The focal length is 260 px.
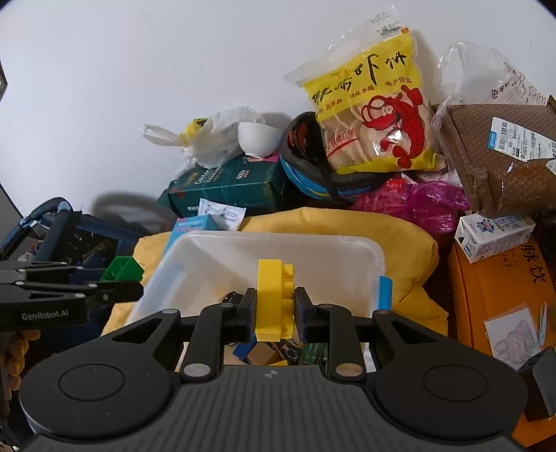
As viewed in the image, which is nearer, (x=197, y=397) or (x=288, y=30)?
(x=197, y=397)

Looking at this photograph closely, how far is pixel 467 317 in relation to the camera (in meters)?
0.258

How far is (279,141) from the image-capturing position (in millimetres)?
526

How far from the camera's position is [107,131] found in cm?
69.1

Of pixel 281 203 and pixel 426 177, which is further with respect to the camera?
pixel 281 203

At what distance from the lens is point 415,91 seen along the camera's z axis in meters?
0.319

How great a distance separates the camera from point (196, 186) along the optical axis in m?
0.550

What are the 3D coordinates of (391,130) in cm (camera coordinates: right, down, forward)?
(17.6, -16.0, 35.0)

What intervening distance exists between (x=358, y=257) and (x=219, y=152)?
0.418 m

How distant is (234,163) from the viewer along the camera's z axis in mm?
574

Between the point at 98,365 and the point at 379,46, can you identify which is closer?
the point at 98,365

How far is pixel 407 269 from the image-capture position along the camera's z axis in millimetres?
296

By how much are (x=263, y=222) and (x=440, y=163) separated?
33.1cm

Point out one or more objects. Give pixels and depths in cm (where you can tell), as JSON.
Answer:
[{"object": "yellow cloth", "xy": [347, 223], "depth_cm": 39.2}, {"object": "brown parcel", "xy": [498, 156]}, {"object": "green brick", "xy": [123, 267]}, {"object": "shrimp-chip bag", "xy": [371, 94], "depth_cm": 36.1}, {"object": "orange box", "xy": [500, 295]}, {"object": "helmet", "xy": [305, 163], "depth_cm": 43.7}]

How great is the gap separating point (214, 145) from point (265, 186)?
0.160 metres

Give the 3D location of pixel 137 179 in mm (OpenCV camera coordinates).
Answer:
(-515, -202, 841)

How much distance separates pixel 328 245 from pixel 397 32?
1.299ft

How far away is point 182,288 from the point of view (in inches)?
13.62
